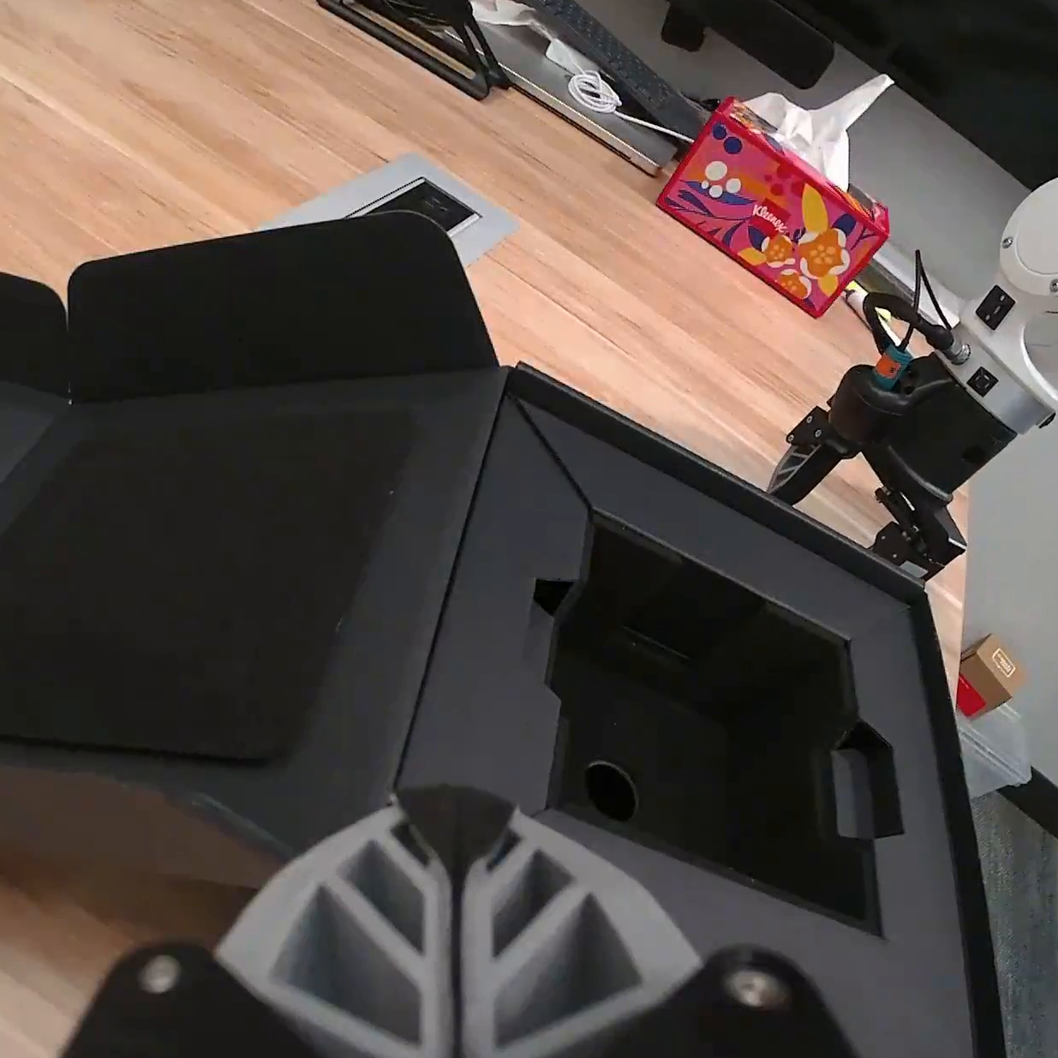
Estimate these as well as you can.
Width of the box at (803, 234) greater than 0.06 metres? Yes.
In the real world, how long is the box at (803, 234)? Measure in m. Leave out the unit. 0.225
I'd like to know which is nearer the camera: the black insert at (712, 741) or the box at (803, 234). black insert
